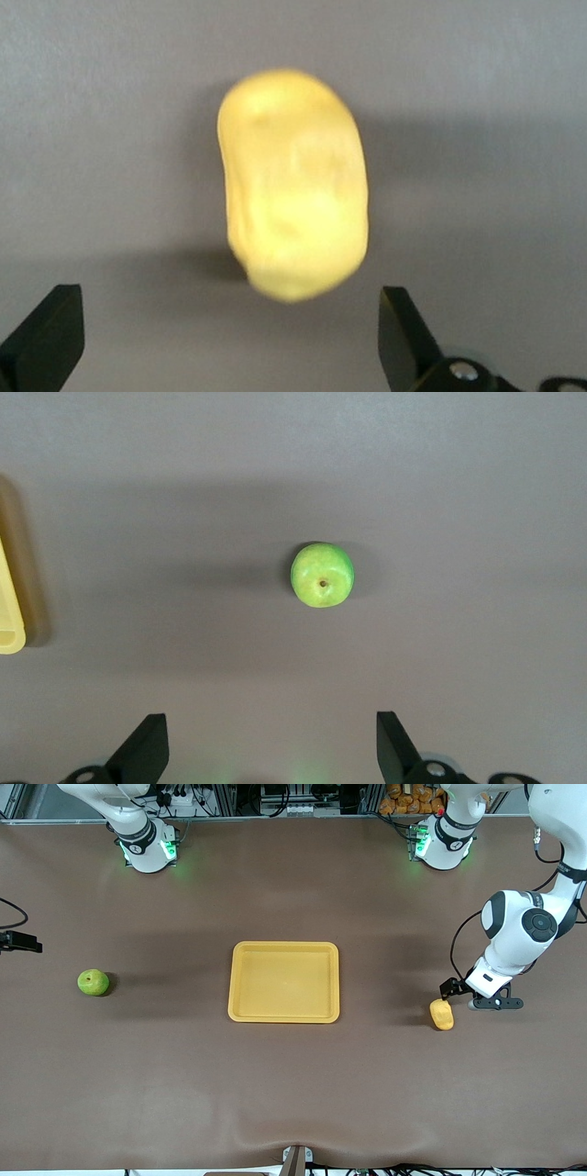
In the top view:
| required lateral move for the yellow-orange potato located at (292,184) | right |
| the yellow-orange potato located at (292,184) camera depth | 18 cm |
